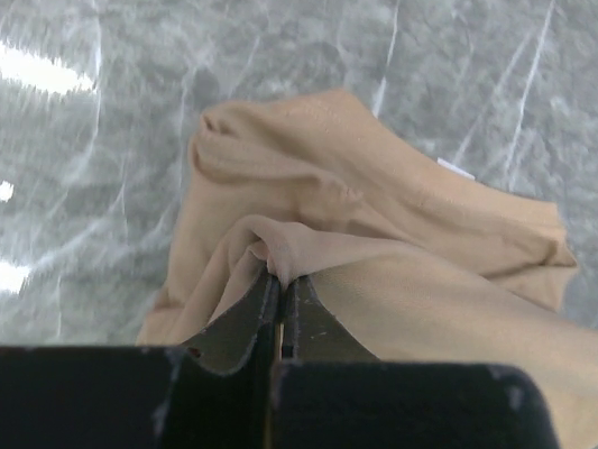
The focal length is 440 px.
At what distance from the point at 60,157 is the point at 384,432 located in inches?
6.97

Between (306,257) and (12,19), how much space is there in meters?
0.134

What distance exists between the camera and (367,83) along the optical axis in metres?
0.213

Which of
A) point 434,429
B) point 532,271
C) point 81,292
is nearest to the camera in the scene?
point 434,429

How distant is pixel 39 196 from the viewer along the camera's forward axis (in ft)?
0.564

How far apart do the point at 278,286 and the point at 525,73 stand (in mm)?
213

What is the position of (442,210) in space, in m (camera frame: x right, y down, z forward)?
(0.079, -0.008, 0.240)

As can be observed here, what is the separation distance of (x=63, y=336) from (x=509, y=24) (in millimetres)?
272

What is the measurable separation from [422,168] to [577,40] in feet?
0.439

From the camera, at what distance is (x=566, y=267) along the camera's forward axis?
11.21 inches

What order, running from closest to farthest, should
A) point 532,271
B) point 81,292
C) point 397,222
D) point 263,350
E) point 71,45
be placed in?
point 263,350 → point 71,45 → point 81,292 → point 397,222 → point 532,271

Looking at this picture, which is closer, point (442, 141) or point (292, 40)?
point (292, 40)

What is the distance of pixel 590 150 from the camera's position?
0.285 metres

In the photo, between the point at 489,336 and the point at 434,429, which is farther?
the point at 489,336

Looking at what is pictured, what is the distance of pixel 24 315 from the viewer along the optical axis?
180 mm

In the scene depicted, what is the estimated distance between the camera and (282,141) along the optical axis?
193 mm

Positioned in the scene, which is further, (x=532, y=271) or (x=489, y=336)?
(x=532, y=271)

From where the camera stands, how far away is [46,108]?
0.544 ft

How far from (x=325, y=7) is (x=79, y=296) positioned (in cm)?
16.7

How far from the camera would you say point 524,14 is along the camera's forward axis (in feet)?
0.783

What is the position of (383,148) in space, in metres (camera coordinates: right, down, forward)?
(0.042, -0.037, 0.216)

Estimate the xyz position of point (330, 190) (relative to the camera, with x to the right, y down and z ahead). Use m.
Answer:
(0.015, -0.016, 0.202)

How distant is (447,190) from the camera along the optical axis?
0.238 m
